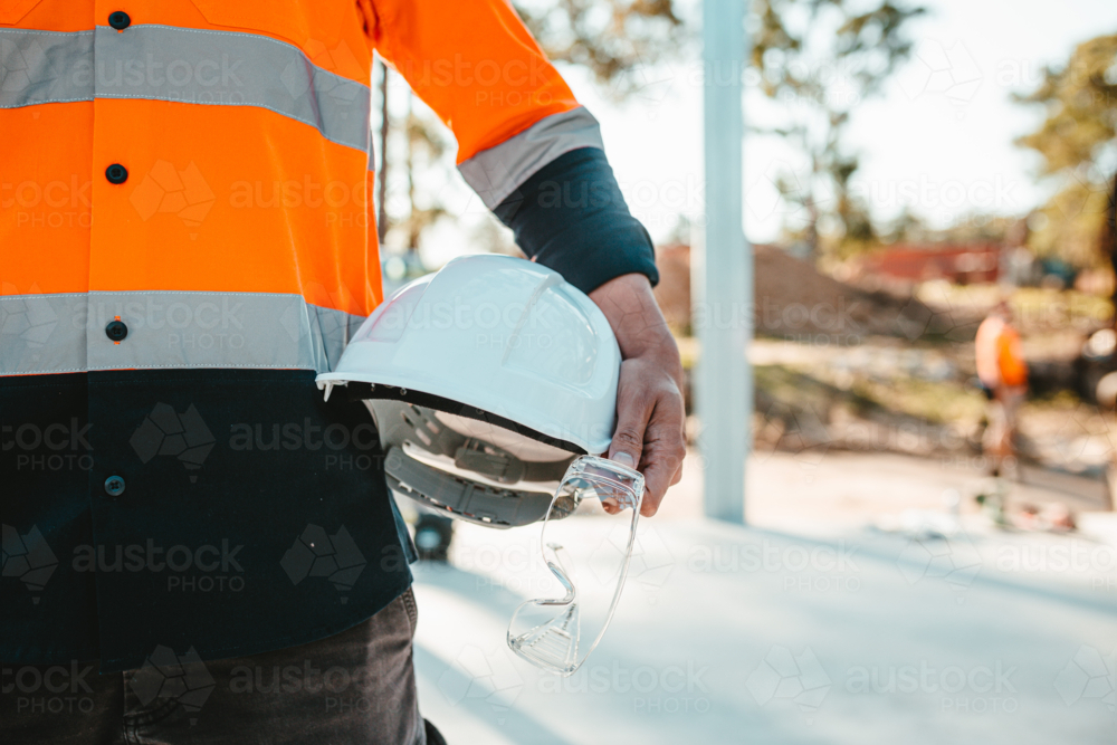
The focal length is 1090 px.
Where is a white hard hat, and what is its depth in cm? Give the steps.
Location: (485, 384)
Edge pixels: (326, 393), (619, 366)
Size in pixels = √((619 - 326)² + (393 - 366)²) = 294 px
True size ≈ 22.6 cm
Distance from the camera = focal length · true size / size in pixels = 1090 · 22.6 / 294 = 83.8 cm
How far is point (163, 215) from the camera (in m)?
0.734
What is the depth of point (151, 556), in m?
0.716
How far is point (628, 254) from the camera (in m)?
0.847
